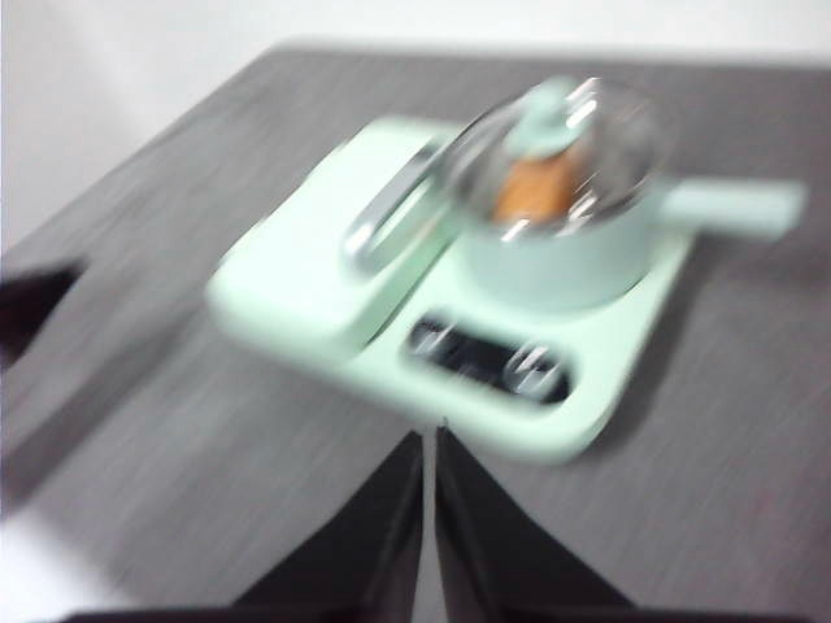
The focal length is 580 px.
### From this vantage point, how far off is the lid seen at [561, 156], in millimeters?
Around 415 mm.

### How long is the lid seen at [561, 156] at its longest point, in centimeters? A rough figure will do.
Around 16 cm long.

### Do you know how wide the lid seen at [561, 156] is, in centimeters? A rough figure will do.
roughly 10 cm

